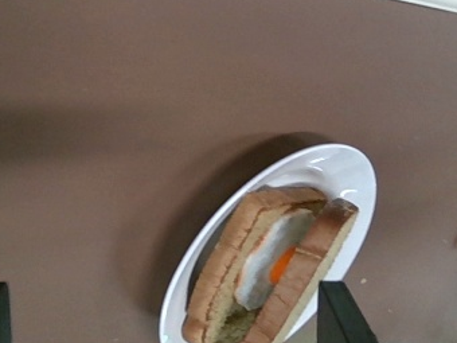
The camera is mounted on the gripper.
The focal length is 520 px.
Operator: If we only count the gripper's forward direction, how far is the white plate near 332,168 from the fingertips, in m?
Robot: Roughly 0.253 m ahead of the tips.
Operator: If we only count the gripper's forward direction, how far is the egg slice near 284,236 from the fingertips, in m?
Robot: Roughly 0.218 m ahead of the tips.
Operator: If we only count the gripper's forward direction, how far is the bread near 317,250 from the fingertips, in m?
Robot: Roughly 0.187 m ahead of the tips.
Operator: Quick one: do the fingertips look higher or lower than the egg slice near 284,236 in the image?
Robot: In the image, the fingertips appear lower than the egg slice near 284,236.
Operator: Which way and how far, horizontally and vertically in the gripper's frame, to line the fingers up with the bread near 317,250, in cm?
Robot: In gripper coordinates, pointing the fingers straight at the bread near 317,250 calls for a shift of 9.2 cm to the right and 6.1 cm down.
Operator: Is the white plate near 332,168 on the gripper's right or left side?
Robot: Right!
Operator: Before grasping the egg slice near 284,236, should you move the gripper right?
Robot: yep
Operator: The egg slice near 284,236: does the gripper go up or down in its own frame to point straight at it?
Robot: For pointing at the egg slice near 284,236, the required vertical shift in gripper coordinates is down.
